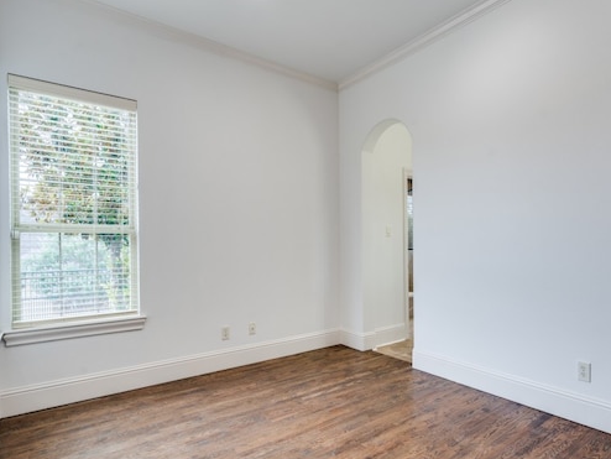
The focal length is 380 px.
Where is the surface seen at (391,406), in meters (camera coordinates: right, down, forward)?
(0.62, 1.27, 2.63)

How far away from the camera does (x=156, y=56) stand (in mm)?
3312

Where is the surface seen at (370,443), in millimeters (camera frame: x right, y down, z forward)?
(384, 1256, 2149)

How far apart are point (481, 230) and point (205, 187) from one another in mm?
2390

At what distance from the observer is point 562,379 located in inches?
93.6

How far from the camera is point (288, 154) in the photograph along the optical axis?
4014 millimetres

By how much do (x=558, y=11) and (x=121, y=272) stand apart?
12.1ft

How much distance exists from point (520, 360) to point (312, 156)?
2788mm

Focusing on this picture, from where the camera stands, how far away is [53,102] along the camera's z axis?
2919 millimetres

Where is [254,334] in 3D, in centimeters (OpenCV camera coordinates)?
(-49, 104, 373)

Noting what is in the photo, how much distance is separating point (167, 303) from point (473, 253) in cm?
257

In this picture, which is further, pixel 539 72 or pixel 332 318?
pixel 332 318

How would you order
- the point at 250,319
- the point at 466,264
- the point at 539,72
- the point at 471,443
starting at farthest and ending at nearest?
the point at 250,319 → the point at 466,264 → the point at 539,72 → the point at 471,443

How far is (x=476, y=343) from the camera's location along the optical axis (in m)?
2.92

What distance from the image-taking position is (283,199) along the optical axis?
396cm

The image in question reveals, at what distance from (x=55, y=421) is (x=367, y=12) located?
12.2ft

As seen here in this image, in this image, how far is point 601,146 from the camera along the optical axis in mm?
2235

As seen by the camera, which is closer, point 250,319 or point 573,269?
point 573,269

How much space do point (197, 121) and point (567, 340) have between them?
3.36 metres

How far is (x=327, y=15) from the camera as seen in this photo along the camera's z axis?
311 cm

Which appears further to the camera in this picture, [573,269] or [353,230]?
[353,230]

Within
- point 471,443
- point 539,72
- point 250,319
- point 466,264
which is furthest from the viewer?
point 250,319

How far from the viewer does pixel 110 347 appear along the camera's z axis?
304cm
